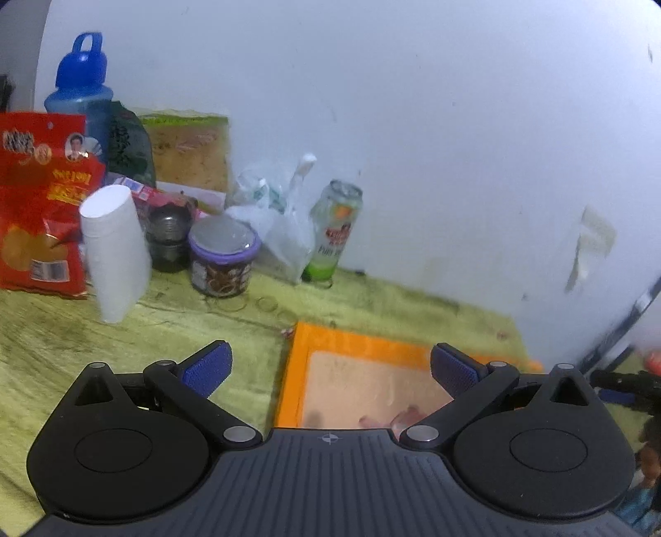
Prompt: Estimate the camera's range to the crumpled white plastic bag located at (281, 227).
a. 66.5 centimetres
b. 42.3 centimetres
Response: b. 42.3 centimetres

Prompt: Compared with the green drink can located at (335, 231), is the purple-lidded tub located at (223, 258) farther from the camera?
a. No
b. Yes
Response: a. No

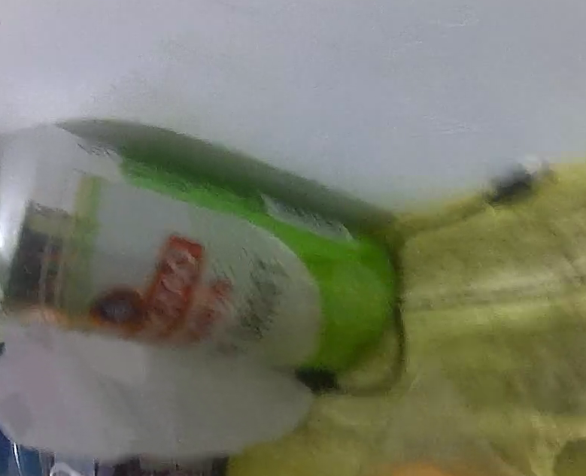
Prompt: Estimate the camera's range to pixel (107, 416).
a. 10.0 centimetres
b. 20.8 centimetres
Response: b. 20.8 centimetres

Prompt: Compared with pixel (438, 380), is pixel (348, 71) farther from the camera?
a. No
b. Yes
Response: a. No

